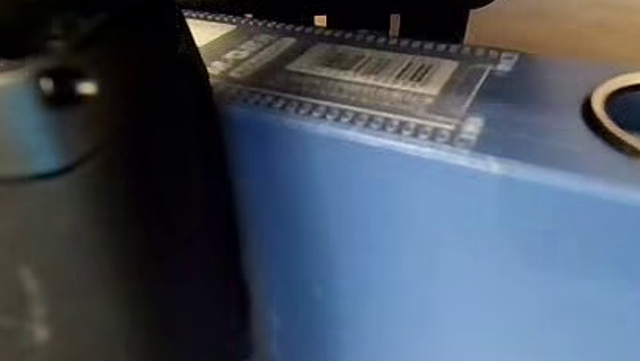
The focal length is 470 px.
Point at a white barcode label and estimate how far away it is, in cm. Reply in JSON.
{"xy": [331, 60], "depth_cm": 7.6}
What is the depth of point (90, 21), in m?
0.05
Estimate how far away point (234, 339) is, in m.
0.07
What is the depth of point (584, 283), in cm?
6.6
